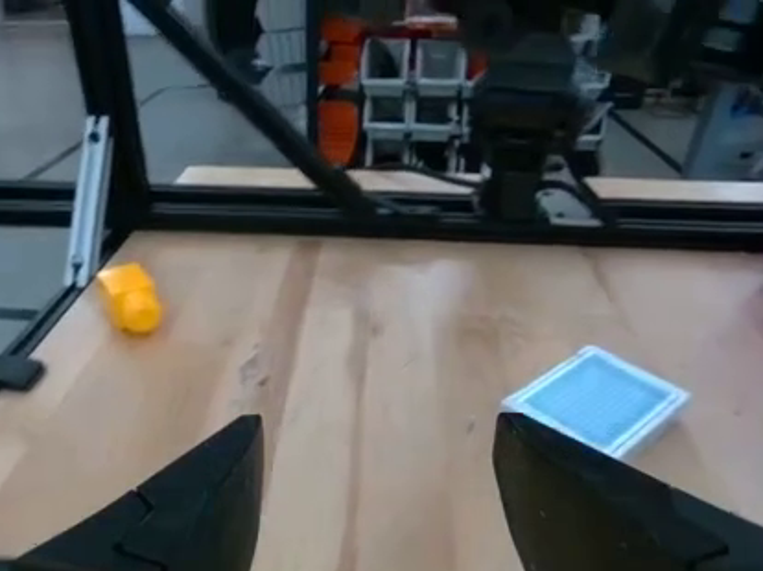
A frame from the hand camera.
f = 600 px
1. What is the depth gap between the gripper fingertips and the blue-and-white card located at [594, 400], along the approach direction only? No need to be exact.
21 centimeters
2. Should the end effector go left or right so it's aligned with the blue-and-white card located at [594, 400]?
Right
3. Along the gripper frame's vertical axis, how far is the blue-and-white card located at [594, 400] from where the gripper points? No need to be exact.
Down 10 centimeters
